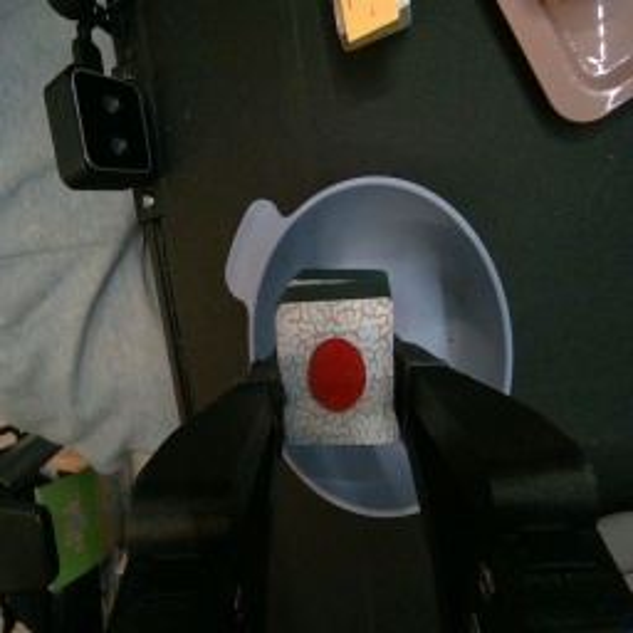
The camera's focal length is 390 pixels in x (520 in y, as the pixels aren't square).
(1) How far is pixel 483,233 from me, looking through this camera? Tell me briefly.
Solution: It's about 0.243 meters away.
